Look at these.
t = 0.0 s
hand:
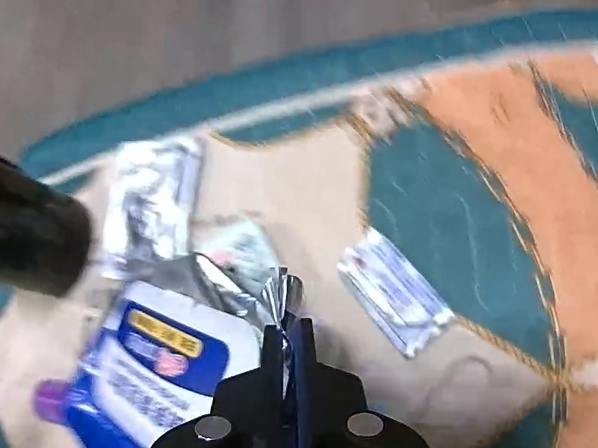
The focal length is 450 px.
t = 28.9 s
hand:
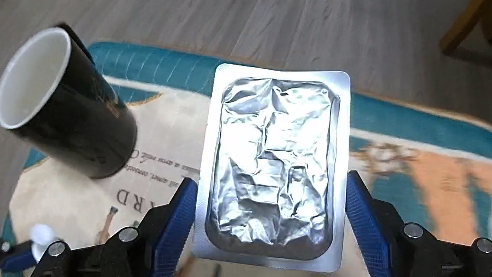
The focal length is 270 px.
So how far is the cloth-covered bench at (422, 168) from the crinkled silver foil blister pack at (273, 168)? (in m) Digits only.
0.16
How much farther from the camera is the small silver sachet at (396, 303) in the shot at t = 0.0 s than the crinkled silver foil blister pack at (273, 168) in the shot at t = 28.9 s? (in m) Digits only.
0.10
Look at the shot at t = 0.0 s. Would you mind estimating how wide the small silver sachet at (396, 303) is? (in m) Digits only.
0.03
